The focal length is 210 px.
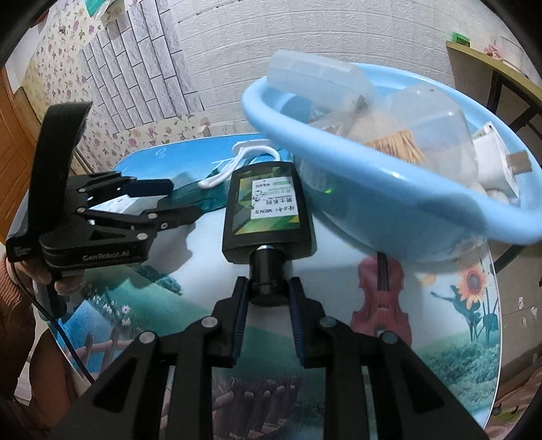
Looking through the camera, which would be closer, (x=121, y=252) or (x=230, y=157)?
(x=121, y=252)

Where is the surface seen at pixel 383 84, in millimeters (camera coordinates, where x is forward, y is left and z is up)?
(174, -136, 171)

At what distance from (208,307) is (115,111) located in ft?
3.765

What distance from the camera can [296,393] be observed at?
9.0 cm

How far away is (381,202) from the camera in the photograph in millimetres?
76

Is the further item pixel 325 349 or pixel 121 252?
pixel 121 252

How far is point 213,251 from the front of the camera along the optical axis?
0.159m

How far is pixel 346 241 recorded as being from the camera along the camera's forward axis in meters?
0.146

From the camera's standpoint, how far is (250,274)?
0.409ft

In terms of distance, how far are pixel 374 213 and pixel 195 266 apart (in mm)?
130

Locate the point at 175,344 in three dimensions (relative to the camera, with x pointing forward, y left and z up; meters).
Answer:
(0.066, 0.036, -0.045)

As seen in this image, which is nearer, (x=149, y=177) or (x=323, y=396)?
(x=323, y=396)

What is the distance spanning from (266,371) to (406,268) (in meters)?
0.115

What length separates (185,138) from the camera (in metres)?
0.831

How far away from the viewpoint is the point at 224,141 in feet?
0.891

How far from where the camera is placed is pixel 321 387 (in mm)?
90

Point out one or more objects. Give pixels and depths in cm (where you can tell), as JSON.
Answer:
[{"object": "round table", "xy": [457, 338]}, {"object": "blue basin", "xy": [389, 202]}, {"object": "green label", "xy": [266, 210], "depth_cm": 14.5}]

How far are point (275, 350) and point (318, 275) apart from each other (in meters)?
0.057
